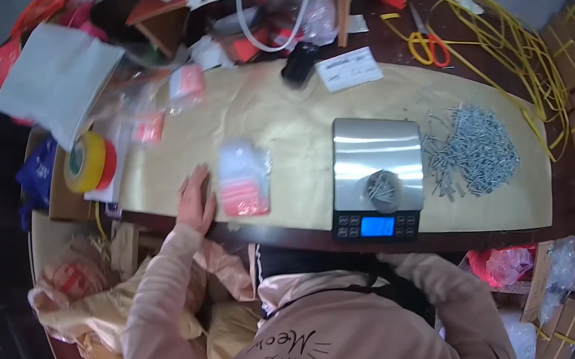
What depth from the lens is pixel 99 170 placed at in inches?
14.92

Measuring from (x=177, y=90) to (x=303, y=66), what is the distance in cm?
29.5

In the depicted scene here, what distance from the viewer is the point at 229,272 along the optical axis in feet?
1.907

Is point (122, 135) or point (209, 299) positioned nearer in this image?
point (122, 135)

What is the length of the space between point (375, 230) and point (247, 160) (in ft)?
0.872

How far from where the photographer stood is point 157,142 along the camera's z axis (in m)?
0.478

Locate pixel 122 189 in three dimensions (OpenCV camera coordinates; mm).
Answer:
(-405, 20, 465)

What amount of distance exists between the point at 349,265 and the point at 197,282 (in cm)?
64.1

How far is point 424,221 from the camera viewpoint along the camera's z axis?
1.232 ft

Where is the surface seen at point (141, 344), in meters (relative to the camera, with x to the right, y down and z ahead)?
(-0.187, 0.213, 0.196)

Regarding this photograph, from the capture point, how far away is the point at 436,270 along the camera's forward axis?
0.326 m

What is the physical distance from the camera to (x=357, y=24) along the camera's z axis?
45.0 centimetres

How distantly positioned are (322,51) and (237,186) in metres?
0.356

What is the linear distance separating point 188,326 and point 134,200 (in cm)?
43.2

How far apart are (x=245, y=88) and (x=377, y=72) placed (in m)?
0.288

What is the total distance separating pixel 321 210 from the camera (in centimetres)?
41.9

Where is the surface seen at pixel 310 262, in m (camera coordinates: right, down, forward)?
(0.052, 0.180, 0.479)

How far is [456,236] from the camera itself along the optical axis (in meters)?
0.367

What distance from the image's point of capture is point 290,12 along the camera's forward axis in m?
0.464

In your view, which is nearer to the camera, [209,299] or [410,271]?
[410,271]
